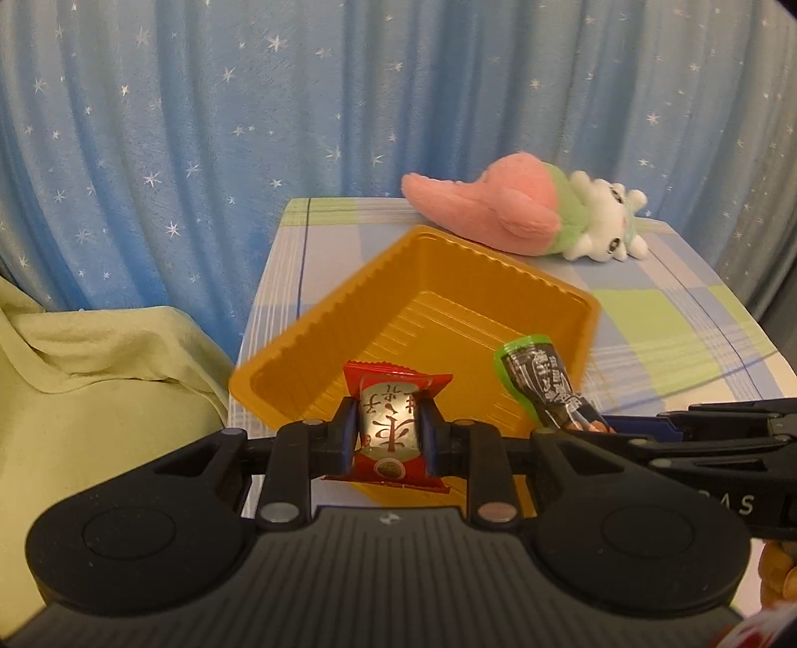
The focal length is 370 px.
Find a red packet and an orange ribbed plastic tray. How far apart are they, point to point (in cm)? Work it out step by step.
Red packet: at (388, 457), depth ~ 12.5 cm
Orange ribbed plastic tray: at (438, 300), depth ~ 40.1 cm
Gap in the image plane ~ 8.5 cm
Depth gap = 40.1 - 12.5 = 27.6 cm
Straight-line distance = sqrt(gap in the image plane**2 + depth gap**2) = sqrt(8.5**2 + 27.6**2) = 28.9 cm
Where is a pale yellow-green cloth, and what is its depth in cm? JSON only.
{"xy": [100, 392], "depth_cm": 64.8}
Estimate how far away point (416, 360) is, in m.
0.343
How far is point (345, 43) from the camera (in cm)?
45.5
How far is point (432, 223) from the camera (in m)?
0.535
